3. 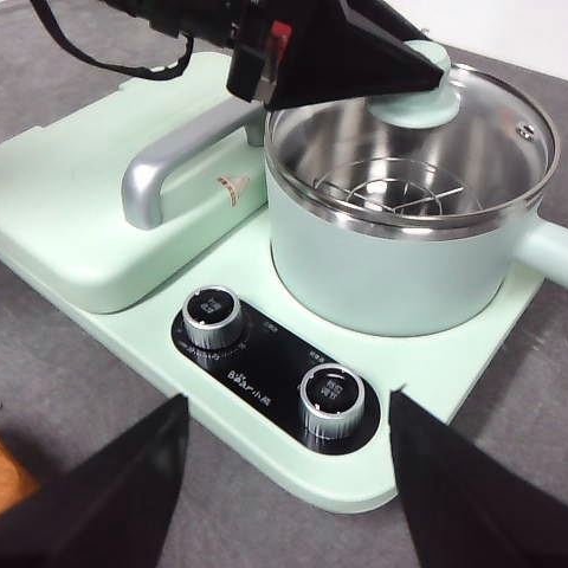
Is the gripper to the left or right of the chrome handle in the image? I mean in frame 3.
right

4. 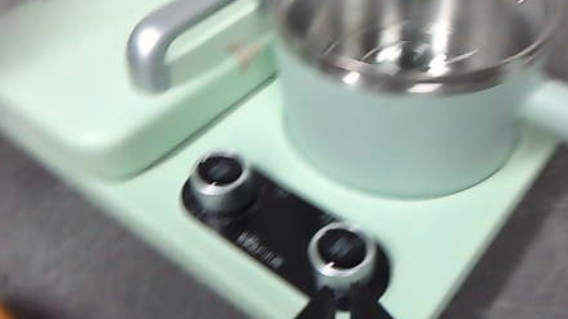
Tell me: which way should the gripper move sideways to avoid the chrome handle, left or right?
right

